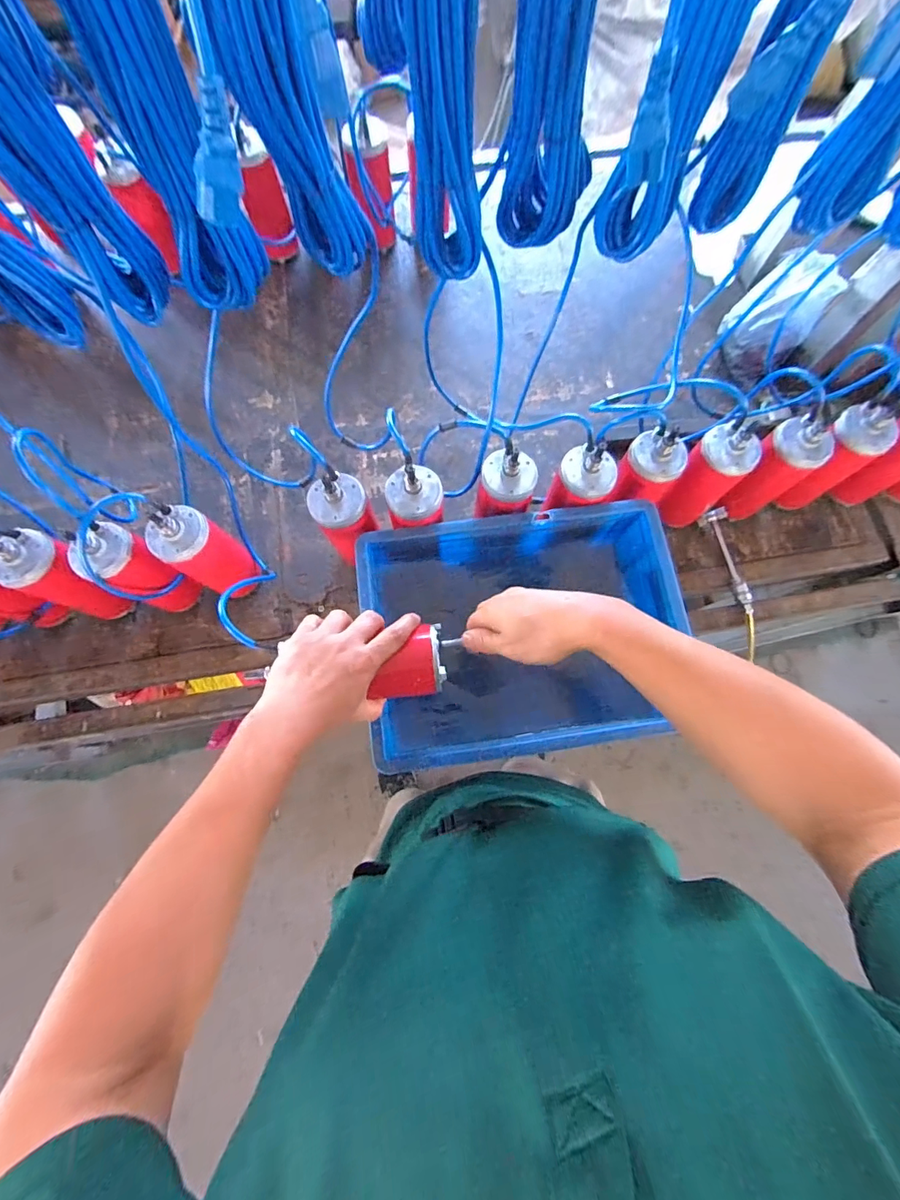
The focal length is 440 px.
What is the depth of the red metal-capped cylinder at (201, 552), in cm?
62.1
